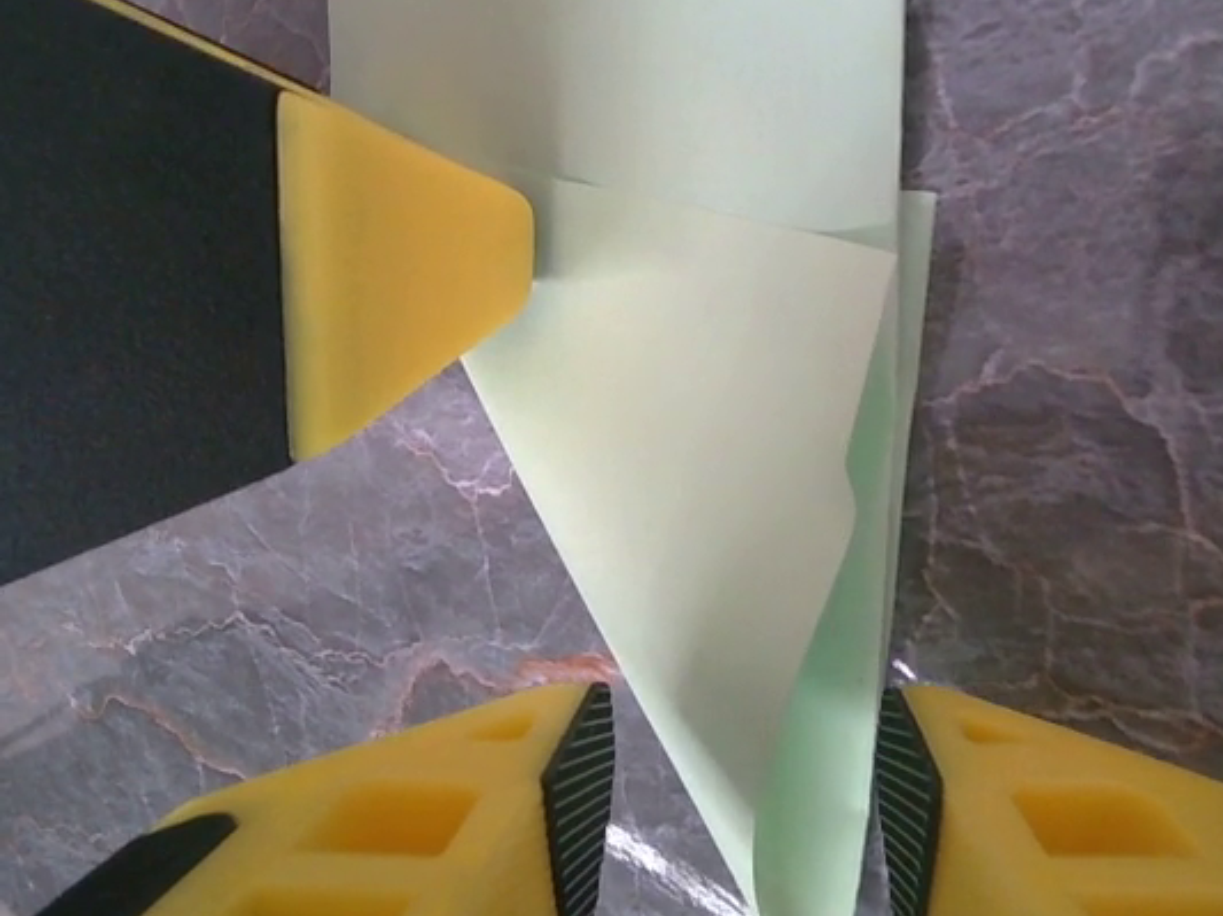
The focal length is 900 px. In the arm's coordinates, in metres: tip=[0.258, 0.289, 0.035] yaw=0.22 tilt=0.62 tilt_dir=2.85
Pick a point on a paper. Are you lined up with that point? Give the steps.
Paper: pixel (659, 24)
Going straight down, the gripper lands at: (816, 662)
Error right in the image ≈ -0.023 m
Error up in the image ≈ 0.075 m
Image right, in the arm's axes = (cos(yaw), sin(yaw)) = (cos(0.22), sin(0.22)) = (0.976, 0.218)
Image up, in the arm's axes = (-sin(yaw), cos(yaw)) = (-0.218, 0.976)
Move = error right · image right + error up · image up = -0.023 · (0.976, 0.218) + 0.075 · (-0.218, 0.976) = (-0.039, 0.068) m
Goal = tip + move = (0.258, 0.289) + (-0.039, 0.068) = (0.219, 0.357) m
Distance to move = √((-0.039)² + 0.068²) = 0.078 m
Lined up (within 0.02 m)? 0.078 ≥ 0.02, so no
